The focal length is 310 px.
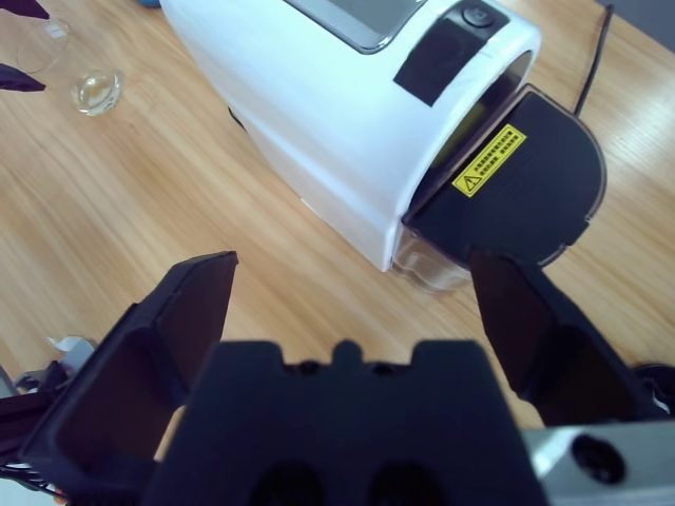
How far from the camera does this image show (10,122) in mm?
413

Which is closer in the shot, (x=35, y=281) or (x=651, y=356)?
(x=651, y=356)

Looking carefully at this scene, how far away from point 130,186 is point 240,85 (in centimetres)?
27.6

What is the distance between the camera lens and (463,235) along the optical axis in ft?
0.529

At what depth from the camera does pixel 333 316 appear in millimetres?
329

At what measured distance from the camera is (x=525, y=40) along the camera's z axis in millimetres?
121

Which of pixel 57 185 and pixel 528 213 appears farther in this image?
pixel 57 185

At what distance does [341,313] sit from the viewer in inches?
12.95

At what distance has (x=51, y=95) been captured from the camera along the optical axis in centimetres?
41.3

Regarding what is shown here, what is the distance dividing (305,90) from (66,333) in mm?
394

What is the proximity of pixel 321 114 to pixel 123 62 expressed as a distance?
43.7 centimetres

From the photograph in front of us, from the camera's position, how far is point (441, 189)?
0.167 meters

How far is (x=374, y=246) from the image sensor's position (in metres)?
0.248

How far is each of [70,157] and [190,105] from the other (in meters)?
0.169

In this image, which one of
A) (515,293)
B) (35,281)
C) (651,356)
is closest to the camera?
(515,293)

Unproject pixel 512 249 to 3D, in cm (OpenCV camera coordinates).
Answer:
(8.3, -0.9, 15.7)

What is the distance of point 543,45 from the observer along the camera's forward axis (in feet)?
1.188

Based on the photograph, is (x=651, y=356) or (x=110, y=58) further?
(x=110, y=58)

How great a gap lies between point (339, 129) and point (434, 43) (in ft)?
0.168

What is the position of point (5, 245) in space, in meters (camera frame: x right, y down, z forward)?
(-0.428, -0.029, 0.379)

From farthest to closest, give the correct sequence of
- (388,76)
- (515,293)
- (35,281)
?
(35,281), (388,76), (515,293)

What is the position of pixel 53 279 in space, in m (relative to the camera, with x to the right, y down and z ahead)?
(-0.347, 0.014, 0.364)

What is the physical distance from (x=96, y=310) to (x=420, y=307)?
0.361m
